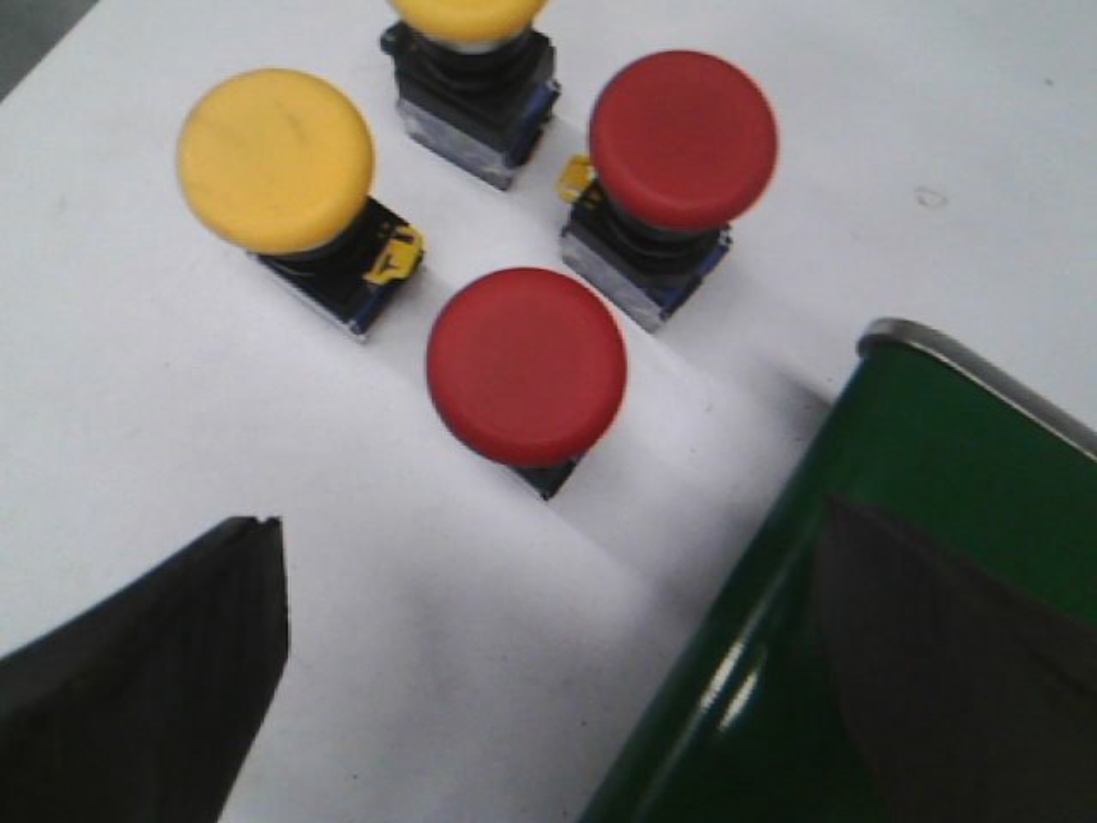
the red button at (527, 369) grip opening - 38 mm.
